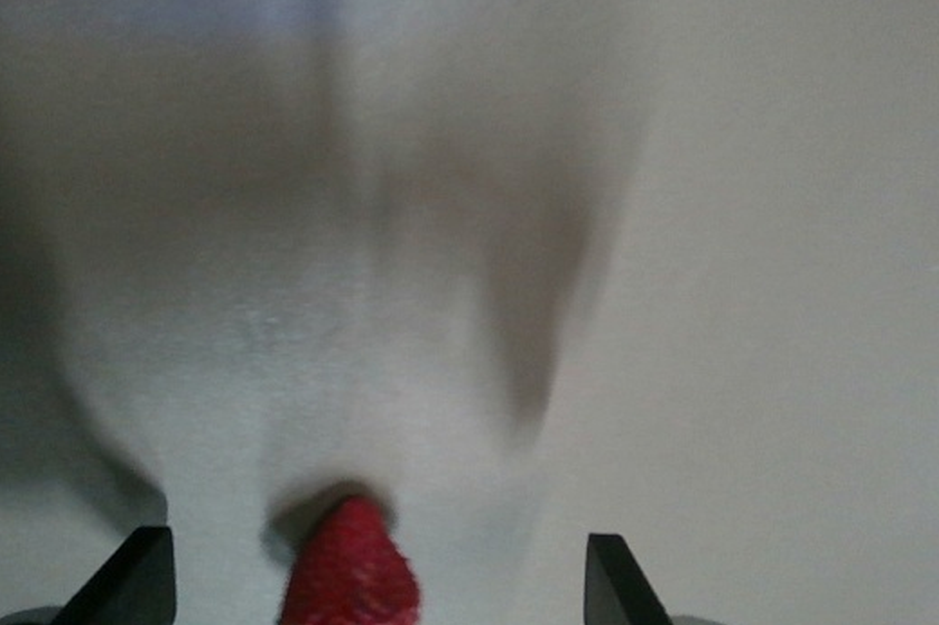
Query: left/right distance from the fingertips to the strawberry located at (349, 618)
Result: Left by 0.2 inches
